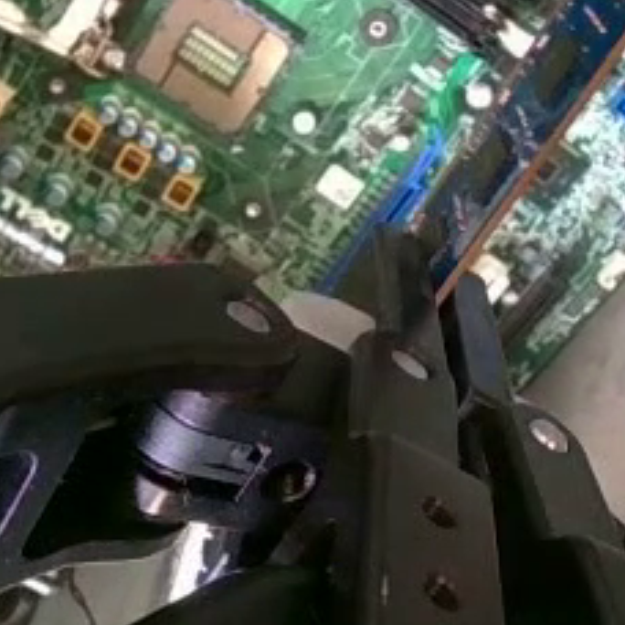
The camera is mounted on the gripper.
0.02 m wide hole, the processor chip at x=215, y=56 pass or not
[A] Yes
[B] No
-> [B]
